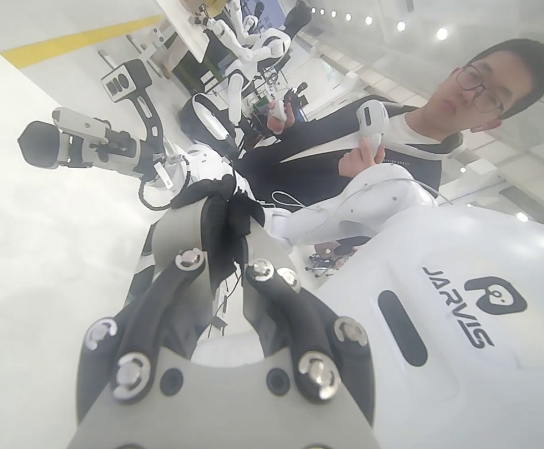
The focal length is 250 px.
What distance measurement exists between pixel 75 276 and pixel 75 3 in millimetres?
2676

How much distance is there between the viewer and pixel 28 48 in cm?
116.9

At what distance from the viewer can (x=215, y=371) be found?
6.3 centimetres

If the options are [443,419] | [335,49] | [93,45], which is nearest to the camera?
[443,419]

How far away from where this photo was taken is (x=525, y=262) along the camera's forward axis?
0.839 feet

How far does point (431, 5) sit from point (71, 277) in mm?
5983

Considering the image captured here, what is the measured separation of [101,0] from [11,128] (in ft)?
9.49

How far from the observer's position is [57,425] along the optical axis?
1.122 ft

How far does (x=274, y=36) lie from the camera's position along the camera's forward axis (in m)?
2.12

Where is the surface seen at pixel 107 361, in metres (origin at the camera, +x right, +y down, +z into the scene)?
(-0.045, 0.037, 0.063)

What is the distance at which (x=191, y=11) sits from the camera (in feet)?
6.46

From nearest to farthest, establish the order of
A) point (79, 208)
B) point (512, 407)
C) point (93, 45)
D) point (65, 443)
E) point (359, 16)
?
1. point (512, 407)
2. point (65, 443)
3. point (79, 208)
4. point (93, 45)
5. point (359, 16)

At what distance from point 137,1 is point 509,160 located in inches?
230.18

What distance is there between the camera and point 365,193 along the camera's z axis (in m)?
0.46

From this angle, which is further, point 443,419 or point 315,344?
point 443,419

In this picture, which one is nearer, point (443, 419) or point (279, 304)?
point (279, 304)

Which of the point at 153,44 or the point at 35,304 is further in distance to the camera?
the point at 153,44

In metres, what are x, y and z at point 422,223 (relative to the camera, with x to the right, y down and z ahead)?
(0.170, -0.004, 0.324)

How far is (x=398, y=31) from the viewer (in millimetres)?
4907

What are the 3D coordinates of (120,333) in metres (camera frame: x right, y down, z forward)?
(-0.046, 0.032, 0.070)

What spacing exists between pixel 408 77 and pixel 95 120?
6420mm

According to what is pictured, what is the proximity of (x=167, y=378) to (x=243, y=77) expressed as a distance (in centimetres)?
275.7

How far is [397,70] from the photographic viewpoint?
5.34m
